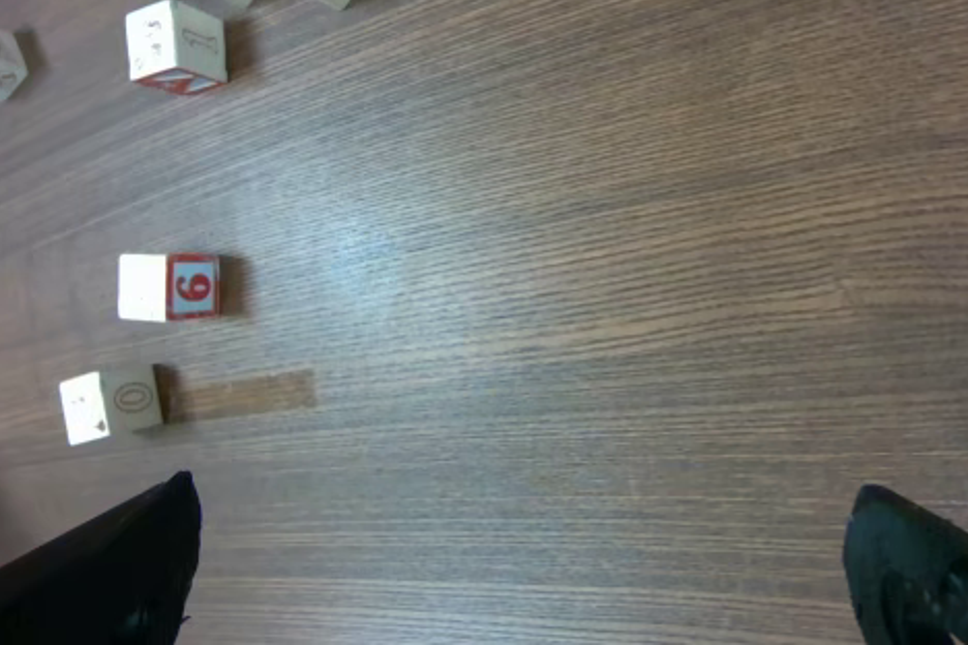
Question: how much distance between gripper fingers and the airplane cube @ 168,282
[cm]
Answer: My estimate: 24.9 centimetres.

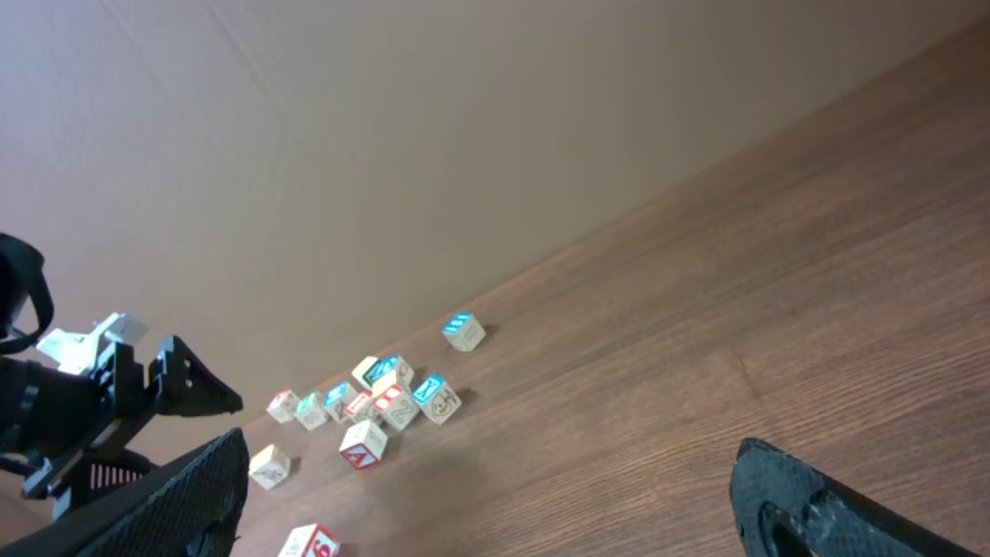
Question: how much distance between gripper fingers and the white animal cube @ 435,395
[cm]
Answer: My estimate: 37.5 centimetres.

